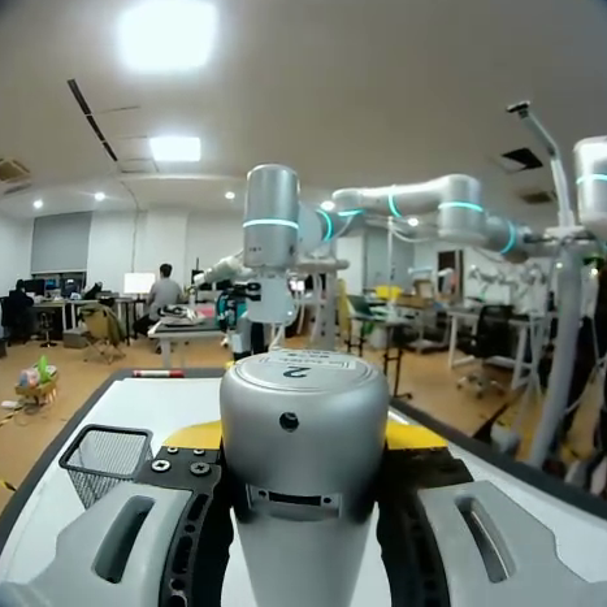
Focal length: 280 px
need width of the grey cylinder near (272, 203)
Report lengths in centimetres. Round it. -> approximately 9 cm
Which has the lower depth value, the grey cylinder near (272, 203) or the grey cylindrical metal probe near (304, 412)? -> the grey cylindrical metal probe
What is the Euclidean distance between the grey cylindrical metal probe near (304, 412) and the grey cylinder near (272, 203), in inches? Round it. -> approximately 17 in
